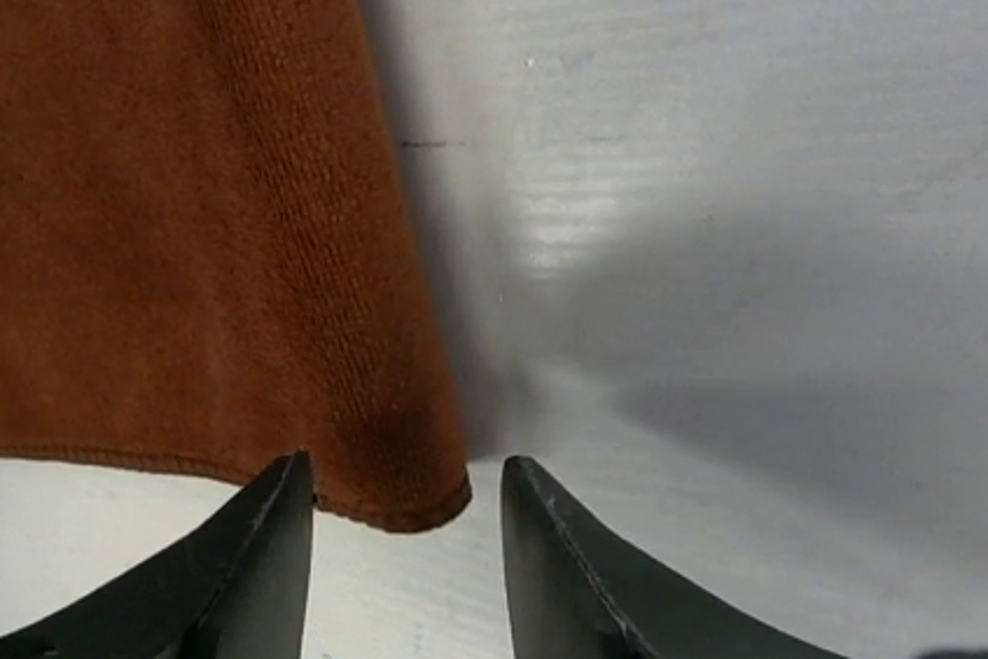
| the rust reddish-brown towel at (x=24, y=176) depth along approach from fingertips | 9.0 cm |
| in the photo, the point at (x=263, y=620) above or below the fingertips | Below |
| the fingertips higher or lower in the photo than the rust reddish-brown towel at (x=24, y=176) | Lower |
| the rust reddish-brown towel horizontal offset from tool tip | Left 9.0 cm |
